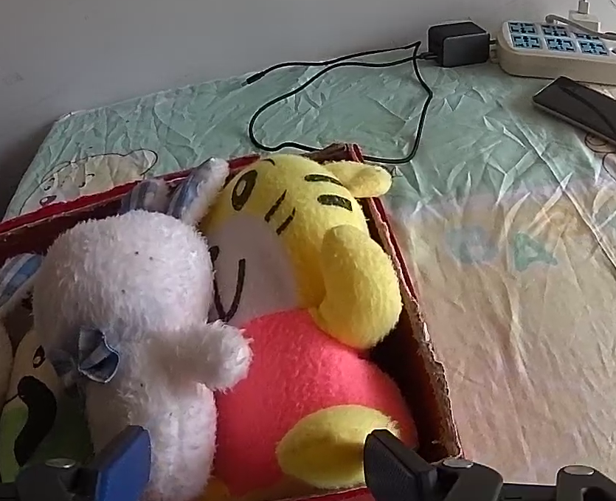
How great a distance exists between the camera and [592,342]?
336mm

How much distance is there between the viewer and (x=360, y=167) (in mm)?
259

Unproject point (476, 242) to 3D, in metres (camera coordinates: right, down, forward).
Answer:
(0.131, -0.008, 0.414)

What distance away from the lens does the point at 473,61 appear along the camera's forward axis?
612mm

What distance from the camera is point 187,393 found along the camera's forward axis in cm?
18.3

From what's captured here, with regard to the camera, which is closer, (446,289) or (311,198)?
(311,198)

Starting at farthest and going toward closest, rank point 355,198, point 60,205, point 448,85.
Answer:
point 448,85 → point 60,205 → point 355,198

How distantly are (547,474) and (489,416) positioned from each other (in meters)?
0.052

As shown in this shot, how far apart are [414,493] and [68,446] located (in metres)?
0.164

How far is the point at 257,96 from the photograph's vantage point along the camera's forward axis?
619 millimetres

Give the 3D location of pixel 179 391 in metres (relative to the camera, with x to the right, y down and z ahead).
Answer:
(-0.044, 0.048, 0.182)

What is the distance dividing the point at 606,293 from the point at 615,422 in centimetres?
10.5

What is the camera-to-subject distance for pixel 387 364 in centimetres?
22.3

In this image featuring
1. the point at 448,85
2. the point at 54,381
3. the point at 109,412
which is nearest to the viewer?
the point at 109,412

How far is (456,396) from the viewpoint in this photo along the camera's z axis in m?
0.325

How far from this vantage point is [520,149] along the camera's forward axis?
1.600 ft

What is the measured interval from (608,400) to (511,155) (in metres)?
0.255

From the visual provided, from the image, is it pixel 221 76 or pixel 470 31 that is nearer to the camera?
pixel 470 31

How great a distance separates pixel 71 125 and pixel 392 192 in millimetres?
435

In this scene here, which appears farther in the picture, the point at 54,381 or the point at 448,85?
the point at 448,85

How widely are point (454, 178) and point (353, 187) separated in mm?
256

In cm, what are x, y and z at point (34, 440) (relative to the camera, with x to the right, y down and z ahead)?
(-11.3, 7.8, 19.9)

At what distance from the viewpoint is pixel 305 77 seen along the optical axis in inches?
25.06
